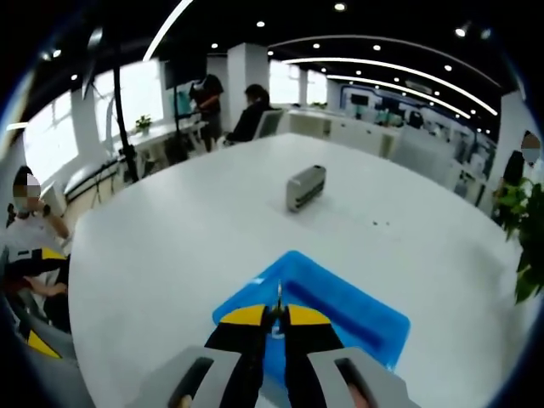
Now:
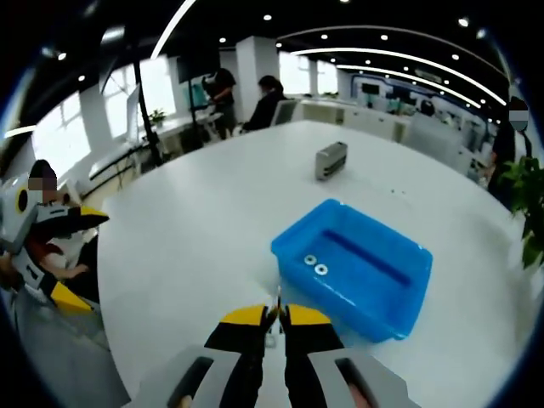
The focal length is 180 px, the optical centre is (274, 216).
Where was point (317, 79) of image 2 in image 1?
[307, 89]
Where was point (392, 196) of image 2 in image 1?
[374, 229]
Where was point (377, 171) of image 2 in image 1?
[360, 196]
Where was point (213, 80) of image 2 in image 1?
[202, 87]
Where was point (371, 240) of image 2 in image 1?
[339, 298]
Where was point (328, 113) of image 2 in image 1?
[315, 124]
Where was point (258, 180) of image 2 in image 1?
[224, 210]
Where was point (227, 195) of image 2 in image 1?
[189, 228]
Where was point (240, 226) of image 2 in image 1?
[196, 269]
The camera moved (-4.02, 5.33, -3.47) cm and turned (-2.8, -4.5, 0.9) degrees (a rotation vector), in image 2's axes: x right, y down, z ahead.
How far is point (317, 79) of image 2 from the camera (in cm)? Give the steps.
In image 1: (307, 89)
Lens distortion: too large to triangulate
Depth ≈ 410.6 cm
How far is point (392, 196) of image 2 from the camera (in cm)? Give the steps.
In image 1: (374, 229)
Lens distortion: too large to triangulate
Depth ≈ 34.0 cm
